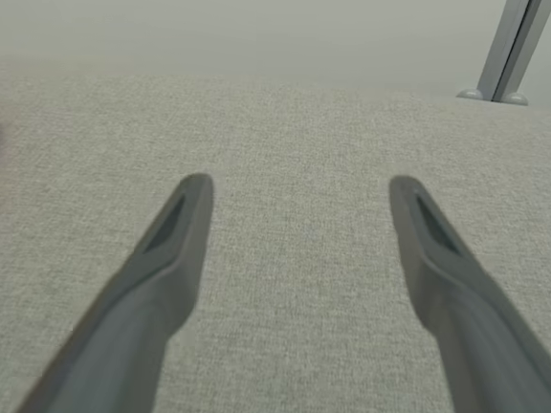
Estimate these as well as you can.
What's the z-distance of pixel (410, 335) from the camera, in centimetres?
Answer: 20.4 cm.
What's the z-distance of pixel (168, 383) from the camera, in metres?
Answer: 0.189 m.
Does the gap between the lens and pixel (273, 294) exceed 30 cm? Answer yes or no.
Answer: No.
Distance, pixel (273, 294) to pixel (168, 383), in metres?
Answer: 0.056 m.
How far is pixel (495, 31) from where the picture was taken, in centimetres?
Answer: 61.4 cm.
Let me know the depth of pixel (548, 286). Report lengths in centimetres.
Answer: 22.3 cm.
